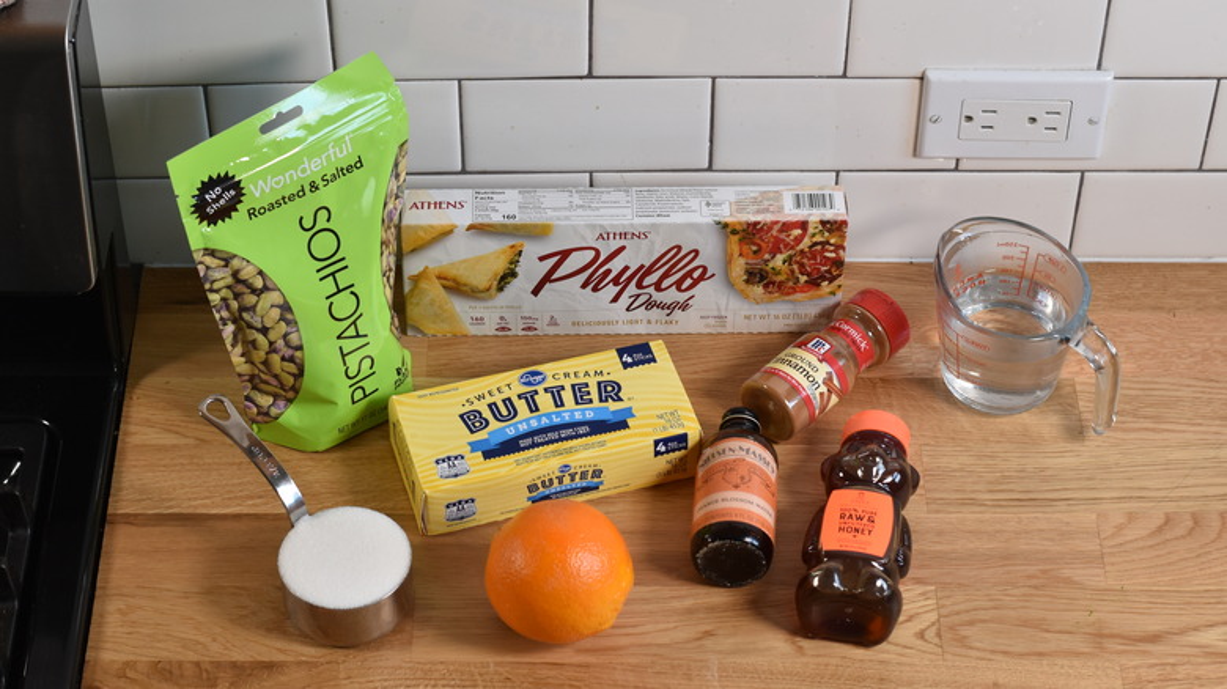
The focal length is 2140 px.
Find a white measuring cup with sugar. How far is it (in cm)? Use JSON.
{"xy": [329, 552], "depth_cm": 104.7}
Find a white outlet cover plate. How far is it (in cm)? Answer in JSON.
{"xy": [1012, 88], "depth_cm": 119.4}
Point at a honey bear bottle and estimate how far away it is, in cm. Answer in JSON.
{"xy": [859, 535], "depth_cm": 105.1}
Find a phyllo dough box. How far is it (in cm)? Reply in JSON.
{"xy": [622, 260], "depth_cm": 118.4}
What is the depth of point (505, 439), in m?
1.107
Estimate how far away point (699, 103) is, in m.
1.203
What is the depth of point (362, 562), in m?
1.043
